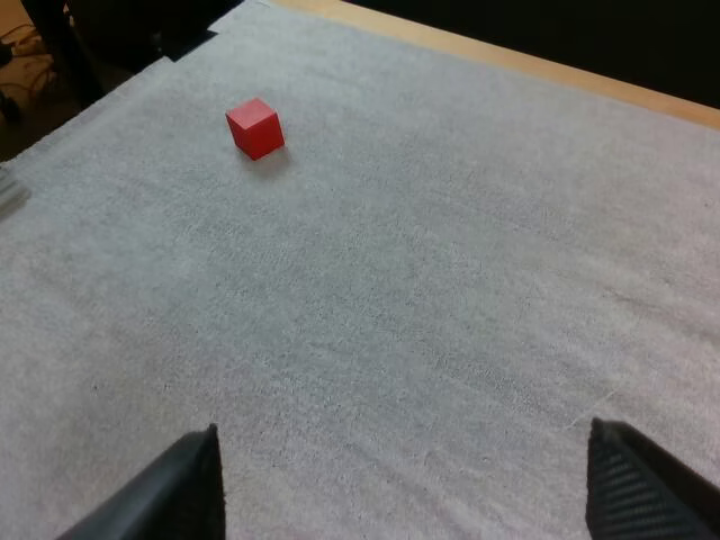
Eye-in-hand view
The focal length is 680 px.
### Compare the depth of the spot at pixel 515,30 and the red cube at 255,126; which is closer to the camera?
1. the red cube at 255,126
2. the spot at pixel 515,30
1. the red cube at 255,126

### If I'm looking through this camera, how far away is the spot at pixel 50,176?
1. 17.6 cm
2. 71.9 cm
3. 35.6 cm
2. 71.9 cm

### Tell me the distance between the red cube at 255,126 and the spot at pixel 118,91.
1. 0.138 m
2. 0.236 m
2. 0.236 m

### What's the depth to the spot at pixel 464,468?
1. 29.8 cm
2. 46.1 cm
2. 46.1 cm

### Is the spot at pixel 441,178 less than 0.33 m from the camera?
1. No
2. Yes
1. No

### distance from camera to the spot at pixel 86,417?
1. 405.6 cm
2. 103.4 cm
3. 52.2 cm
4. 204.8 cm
3. 52.2 cm

